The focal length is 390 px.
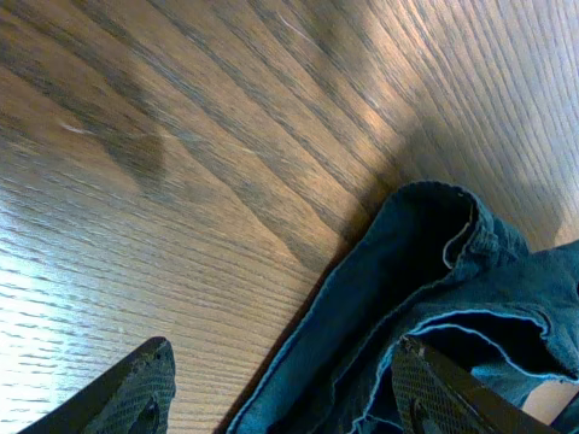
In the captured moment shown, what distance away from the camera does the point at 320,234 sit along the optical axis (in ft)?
0.554

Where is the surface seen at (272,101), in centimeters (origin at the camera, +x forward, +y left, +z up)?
(13.0, 0.6, 3.8)

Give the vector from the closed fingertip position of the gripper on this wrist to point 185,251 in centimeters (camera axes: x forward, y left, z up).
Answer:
(4.1, 3.4, 2.2)

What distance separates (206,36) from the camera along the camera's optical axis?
111 mm

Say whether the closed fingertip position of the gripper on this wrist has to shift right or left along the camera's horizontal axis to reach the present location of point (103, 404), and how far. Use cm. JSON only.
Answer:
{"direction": "left", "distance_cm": 2.8}

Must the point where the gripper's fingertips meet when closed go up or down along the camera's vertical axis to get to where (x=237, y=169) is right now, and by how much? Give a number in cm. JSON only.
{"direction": "up", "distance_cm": 5.0}

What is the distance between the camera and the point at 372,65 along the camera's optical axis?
0.146m

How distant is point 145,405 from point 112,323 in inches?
2.52

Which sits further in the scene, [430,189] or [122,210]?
[430,189]

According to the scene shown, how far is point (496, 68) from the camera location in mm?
187

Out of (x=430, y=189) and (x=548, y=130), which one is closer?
(x=430, y=189)

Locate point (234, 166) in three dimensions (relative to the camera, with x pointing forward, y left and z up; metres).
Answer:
(0.133, 0.019, 0.017)

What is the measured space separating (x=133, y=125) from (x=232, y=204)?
4.3 centimetres

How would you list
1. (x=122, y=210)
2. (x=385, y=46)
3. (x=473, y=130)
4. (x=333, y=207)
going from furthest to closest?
(x=473, y=130) > (x=333, y=207) > (x=385, y=46) > (x=122, y=210)

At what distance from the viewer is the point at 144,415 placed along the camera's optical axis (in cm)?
7.8

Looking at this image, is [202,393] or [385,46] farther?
[202,393]

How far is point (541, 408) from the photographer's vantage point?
22.72 inches

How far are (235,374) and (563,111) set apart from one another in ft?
0.802

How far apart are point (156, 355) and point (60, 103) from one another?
0.221 feet

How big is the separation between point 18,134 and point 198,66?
5.0 centimetres

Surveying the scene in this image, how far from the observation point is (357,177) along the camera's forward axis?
0.549 ft

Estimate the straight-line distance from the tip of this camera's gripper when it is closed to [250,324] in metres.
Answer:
0.076

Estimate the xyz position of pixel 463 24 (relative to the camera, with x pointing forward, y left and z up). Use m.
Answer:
(0.163, -0.073, 0.080)

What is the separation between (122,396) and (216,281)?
0.083 metres

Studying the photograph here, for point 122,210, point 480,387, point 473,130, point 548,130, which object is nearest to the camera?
point 480,387

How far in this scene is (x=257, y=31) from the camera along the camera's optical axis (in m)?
0.118

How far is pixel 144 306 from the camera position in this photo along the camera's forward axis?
13.6cm
